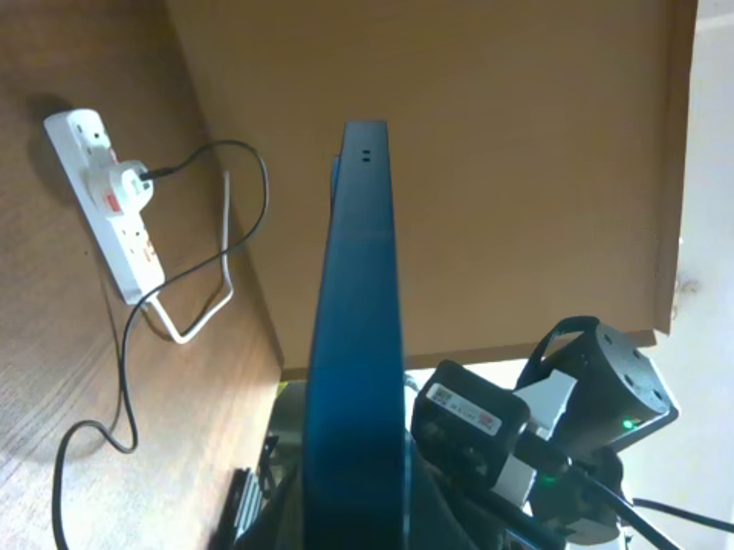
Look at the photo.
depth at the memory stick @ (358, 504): memory stick not visible
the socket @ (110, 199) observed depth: 47.7 cm
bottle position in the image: no bottle in view
